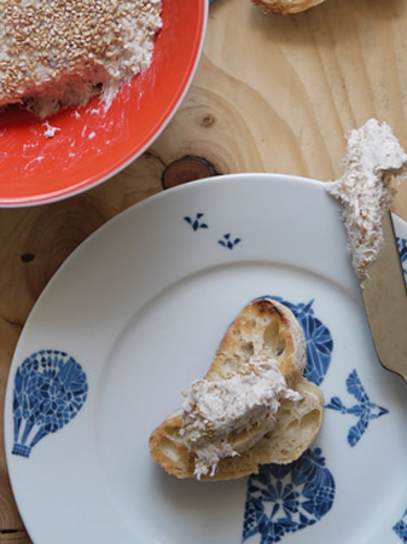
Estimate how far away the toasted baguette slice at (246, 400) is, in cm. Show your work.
Edges: (291, 310), (172, 476)
Physical size ≈ 8.9 cm
Size in pixels = √((291 - 172)² + (476 - 310)²) = 204 px
Focal length ≈ 1040 px
Depth = focal length · physical size / size in pixels = 1040 · 8.9 / 204 = 45.4 cm
